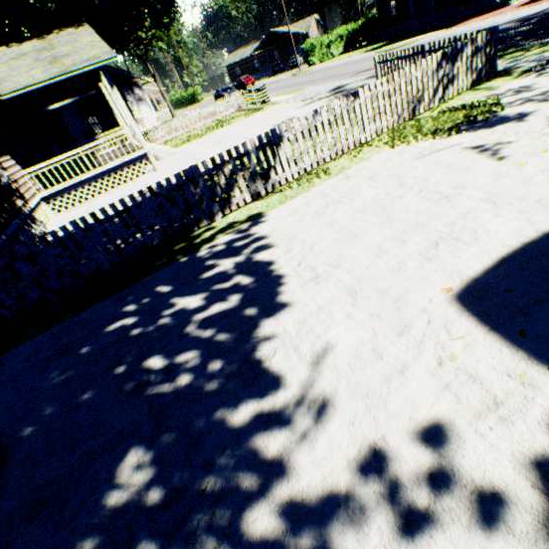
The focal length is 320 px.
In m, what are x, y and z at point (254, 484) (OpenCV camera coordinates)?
(-0.15, 1.63, 2.47)

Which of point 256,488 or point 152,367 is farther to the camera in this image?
point 152,367

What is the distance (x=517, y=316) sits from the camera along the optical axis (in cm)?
279

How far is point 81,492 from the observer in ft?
9.74

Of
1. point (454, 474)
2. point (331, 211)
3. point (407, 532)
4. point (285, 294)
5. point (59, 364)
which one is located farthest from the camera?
point (331, 211)

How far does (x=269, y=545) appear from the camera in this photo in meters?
2.12

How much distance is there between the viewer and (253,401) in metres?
3.09

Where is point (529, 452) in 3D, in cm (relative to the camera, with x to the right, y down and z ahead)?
(168, 116, 199)

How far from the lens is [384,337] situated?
314 centimetres

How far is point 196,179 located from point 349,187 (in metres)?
3.22

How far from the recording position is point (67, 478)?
10.3 ft

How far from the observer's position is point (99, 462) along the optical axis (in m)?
3.16

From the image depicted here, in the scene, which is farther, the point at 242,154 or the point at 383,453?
the point at 242,154

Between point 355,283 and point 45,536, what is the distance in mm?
3793

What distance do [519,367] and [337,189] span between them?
4874mm

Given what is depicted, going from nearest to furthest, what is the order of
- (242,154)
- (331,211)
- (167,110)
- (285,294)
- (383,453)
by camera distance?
(383,453) → (285,294) → (331,211) → (242,154) → (167,110)

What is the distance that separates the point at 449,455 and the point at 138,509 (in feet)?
8.09

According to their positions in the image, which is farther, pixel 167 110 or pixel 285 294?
pixel 167 110

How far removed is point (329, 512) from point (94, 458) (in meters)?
2.40

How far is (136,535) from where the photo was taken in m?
2.49

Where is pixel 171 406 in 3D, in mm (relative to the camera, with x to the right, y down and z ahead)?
(-1077, 1391, 3414)

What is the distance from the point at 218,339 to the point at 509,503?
3097mm

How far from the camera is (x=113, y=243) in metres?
6.66
